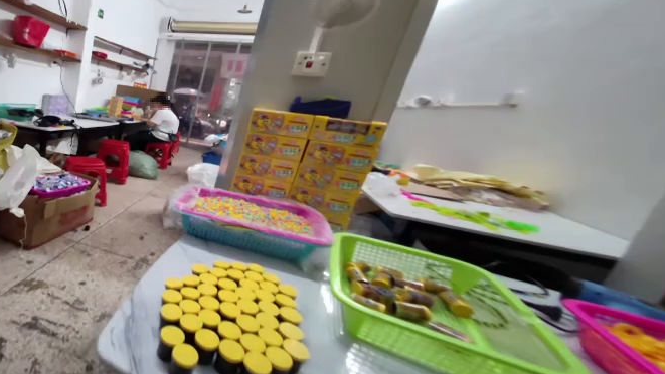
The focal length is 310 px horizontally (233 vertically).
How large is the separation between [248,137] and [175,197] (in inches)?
12.91

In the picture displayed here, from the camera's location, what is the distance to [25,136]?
1.451 metres

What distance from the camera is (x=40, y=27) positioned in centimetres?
153.2

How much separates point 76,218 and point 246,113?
1378 millimetres

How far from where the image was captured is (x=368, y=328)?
2.125 ft

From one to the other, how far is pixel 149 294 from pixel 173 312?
9.3 cm

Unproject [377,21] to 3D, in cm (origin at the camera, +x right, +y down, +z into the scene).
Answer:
(13.5, -58.7, 98.3)

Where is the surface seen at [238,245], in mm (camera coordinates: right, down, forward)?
(-193, 190, 798)

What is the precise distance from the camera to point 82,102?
2630 millimetres

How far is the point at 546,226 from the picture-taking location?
2084 mm

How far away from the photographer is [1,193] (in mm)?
1007

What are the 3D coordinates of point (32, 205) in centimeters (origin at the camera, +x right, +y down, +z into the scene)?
(-131.2, 19.4, 114.7)

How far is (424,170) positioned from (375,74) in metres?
1.565

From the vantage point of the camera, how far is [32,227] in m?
1.178

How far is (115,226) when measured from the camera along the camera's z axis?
5.953 feet

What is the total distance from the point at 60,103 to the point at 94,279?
7.955ft

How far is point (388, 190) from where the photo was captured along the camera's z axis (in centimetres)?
196.8
